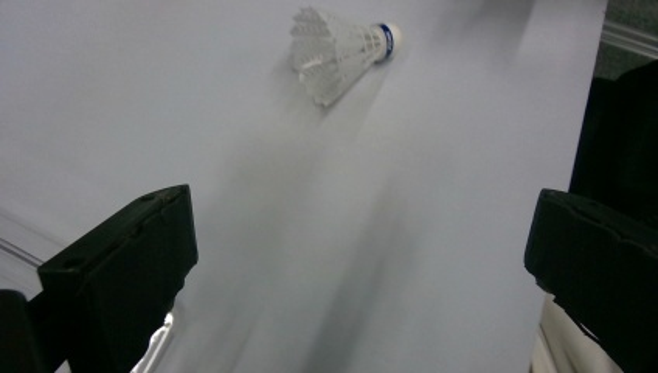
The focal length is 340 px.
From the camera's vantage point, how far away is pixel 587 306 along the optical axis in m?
0.072

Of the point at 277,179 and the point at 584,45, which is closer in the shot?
the point at 277,179

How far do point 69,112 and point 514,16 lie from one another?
36.6cm

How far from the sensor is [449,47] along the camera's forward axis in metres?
0.272

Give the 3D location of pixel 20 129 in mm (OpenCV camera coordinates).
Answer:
(-225, -42, 245)

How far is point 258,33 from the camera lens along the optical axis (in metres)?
0.279

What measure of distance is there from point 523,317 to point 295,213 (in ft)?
0.494

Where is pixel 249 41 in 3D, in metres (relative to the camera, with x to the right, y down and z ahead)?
(-0.066, -0.120, 0.276)

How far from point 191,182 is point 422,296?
0.167m

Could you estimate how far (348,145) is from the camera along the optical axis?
239mm

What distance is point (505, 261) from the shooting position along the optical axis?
209 mm

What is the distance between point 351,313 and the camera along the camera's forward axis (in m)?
0.198

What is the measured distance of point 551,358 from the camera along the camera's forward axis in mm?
220

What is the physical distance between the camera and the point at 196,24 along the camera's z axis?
0.283 m

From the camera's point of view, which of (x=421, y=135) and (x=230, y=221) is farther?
(x=421, y=135)

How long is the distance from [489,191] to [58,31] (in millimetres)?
365

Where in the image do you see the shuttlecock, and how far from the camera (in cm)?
(337, 50), 21.4 cm

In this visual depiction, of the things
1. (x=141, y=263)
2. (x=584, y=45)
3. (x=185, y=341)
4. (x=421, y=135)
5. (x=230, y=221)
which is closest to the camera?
(x=141, y=263)
